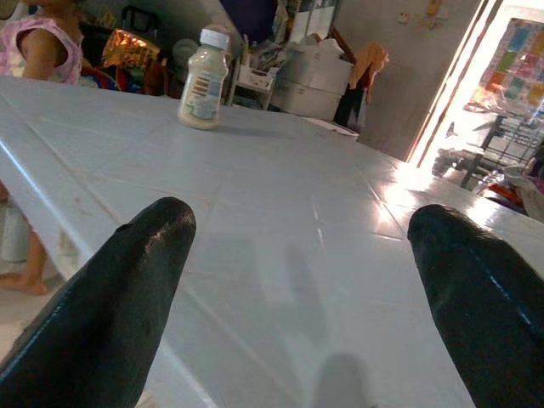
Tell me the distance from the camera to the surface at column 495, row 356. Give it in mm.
Approximately 66 millimeters.
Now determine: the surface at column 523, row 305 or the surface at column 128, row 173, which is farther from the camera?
The surface at column 128, row 173.
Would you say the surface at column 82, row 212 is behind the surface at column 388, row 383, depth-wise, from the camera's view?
Yep.
